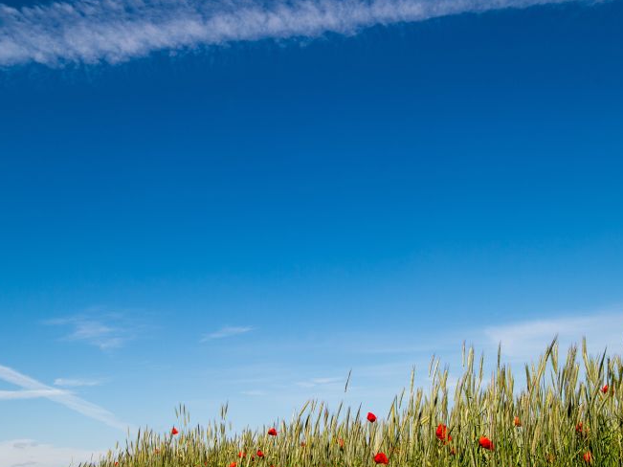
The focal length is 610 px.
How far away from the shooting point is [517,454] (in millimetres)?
4490

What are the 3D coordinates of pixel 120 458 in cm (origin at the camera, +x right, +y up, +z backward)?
(-382, -450, -1176)

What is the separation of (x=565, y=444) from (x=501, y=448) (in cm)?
57

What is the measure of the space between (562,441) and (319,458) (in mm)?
3178

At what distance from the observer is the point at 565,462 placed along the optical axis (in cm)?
407

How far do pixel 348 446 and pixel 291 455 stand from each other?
3.81 feet

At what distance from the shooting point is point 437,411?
522 cm

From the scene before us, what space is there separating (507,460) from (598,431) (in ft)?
2.33

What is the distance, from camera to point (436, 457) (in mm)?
4892

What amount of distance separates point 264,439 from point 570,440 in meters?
5.28

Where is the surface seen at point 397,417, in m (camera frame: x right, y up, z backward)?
(0.85, -1.83, -5.92)

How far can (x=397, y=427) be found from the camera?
19.4 ft

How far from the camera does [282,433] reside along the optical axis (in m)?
7.66

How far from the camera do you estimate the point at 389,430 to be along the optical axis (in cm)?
598

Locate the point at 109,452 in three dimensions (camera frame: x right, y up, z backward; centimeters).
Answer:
(-413, -448, -1205)

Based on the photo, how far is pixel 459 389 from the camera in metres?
5.06

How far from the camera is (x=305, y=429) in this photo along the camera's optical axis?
7.06 meters

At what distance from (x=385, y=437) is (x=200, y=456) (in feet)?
14.5
